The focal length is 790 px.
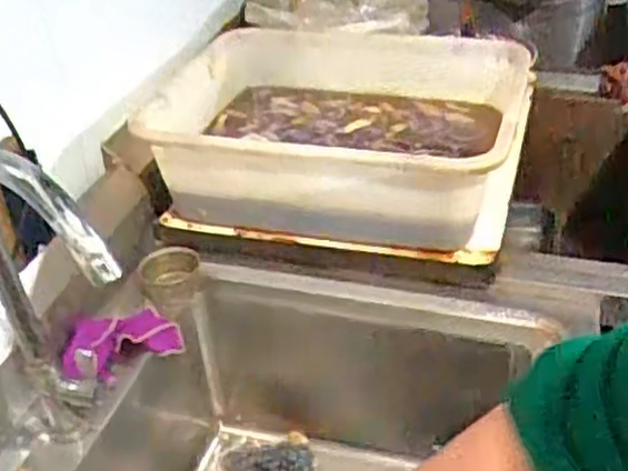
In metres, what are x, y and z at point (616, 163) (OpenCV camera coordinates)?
(0.491, -0.116, 1.275)

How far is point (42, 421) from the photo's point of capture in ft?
2.633

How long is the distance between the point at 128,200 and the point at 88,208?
0.194 feet

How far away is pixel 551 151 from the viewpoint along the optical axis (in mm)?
1267

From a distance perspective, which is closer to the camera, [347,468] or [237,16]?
[347,468]

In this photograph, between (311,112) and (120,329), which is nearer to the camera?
(120,329)

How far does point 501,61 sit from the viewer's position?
1.015 meters

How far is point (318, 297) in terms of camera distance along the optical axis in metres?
0.940

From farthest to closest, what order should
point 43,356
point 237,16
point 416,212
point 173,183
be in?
1. point 237,16
2. point 173,183
3. point 416,212
4. point 43,356

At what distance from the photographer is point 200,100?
112.8 cm

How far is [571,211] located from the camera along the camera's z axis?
51.23 inches

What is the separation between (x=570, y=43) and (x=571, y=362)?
150.0 cm

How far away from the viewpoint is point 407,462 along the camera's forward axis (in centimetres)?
101.0

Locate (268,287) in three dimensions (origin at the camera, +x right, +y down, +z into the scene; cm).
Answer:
(-5.5, 6.3, 95.7)

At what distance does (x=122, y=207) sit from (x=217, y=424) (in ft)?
1.066

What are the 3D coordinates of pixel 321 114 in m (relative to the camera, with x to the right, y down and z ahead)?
(0.011, -0.166, 1.094)

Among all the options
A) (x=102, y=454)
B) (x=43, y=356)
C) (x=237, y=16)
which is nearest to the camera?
(x=43, y=356)

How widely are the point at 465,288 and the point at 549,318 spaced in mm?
100

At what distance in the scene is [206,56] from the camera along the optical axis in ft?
3.418

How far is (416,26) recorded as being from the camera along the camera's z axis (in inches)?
46.78

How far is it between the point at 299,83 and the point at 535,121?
37.4 cm

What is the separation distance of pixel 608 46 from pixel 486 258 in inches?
44.51

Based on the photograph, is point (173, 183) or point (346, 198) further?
point (173, 183)
